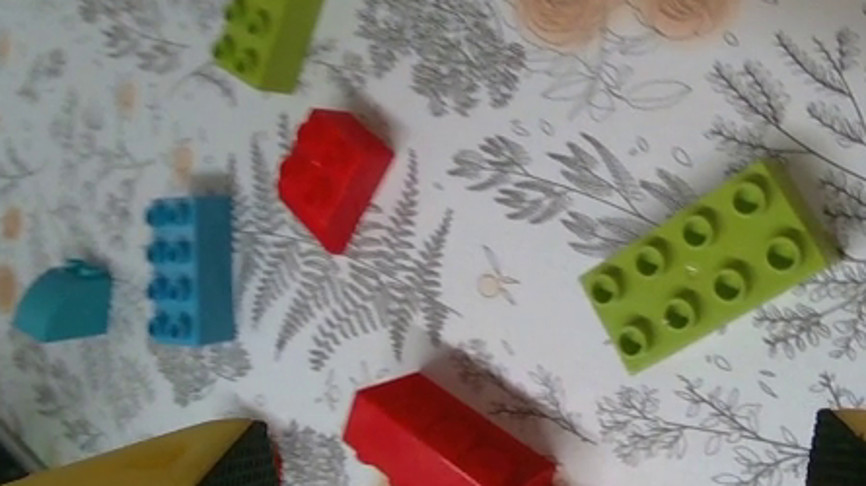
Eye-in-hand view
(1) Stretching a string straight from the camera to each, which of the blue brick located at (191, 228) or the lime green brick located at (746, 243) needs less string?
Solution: the lime green brick
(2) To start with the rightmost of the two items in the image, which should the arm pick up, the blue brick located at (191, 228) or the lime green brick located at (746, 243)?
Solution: the lime green brick
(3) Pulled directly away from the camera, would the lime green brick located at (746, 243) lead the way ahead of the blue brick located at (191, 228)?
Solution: no
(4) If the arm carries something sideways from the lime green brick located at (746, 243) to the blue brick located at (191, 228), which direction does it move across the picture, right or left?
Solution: left
